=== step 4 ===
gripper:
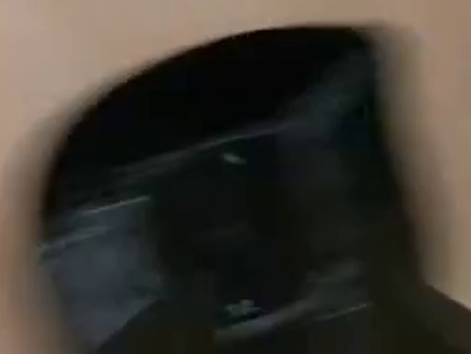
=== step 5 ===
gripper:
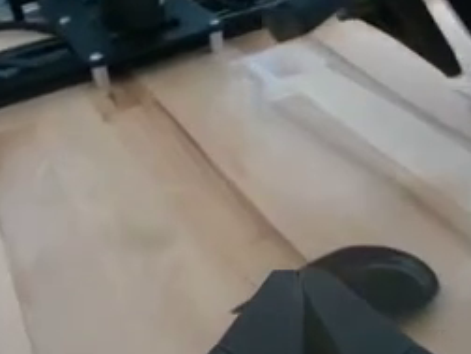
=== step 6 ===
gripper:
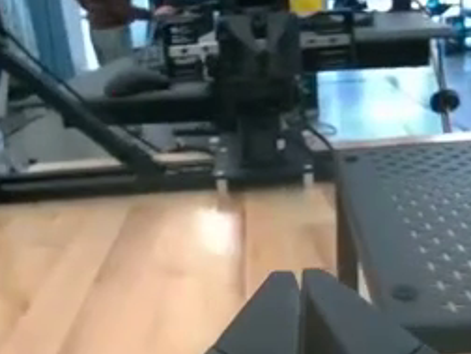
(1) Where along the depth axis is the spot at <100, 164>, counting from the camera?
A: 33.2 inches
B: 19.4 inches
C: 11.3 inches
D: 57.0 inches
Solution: A
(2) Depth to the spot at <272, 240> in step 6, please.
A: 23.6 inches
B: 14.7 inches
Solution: A
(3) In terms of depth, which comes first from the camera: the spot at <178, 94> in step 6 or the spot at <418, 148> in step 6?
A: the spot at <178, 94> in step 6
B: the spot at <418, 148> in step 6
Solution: B
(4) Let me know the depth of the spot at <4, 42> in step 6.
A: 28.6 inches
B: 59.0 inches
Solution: A
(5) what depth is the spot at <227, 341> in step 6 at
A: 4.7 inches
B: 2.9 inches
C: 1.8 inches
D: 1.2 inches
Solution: B
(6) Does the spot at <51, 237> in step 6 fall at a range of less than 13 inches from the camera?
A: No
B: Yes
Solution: A
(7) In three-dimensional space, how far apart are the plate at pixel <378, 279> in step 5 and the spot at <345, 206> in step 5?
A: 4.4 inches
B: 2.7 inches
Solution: B
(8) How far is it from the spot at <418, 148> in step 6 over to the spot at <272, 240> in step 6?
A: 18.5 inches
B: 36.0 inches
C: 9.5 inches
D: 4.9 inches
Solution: C
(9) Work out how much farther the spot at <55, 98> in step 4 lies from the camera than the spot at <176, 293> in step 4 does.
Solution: 1.1 inches
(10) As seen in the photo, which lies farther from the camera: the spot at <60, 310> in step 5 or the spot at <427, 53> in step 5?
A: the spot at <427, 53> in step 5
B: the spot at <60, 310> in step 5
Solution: A
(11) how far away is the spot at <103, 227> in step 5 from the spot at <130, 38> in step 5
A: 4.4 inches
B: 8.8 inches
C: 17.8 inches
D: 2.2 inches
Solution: B
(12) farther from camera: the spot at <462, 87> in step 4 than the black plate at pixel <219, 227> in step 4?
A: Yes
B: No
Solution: A
